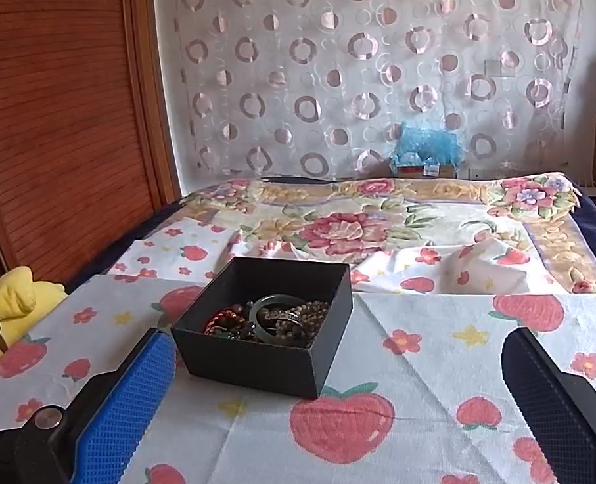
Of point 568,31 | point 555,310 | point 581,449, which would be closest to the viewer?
point 581,449

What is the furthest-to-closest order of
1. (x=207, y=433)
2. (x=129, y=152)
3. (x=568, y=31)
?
(x=568, y=31)
(x=129, y=152)
(x=207, y=433)

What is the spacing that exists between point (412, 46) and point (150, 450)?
2085mm

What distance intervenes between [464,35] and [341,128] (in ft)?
2.766

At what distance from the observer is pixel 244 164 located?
7.800 feet

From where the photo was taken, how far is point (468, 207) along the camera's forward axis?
1246mm

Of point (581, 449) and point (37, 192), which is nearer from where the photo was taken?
point (581, 449)

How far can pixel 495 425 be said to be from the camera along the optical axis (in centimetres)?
25.3

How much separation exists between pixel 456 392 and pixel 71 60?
1.261 metres

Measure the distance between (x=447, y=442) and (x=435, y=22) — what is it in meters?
2.047

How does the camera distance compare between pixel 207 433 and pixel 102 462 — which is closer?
pixel 102 462

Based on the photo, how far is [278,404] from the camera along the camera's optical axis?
313 mm

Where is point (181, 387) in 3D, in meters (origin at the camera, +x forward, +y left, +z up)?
(0.342, 0.107, -0.132)

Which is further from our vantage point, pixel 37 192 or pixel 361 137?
pixel 361 137

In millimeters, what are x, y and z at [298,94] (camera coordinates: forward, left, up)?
(2110, 6, 800)

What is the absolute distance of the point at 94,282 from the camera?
1.777 feet

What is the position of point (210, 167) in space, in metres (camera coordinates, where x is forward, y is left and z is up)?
(2.439, 0.545, 0.456)

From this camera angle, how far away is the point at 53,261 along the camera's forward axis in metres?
0.999

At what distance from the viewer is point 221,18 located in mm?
2015

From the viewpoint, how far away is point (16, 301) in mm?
609

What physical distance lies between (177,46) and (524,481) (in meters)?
2.509

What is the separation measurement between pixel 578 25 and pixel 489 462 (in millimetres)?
2227

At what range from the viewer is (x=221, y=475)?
25.5 cm
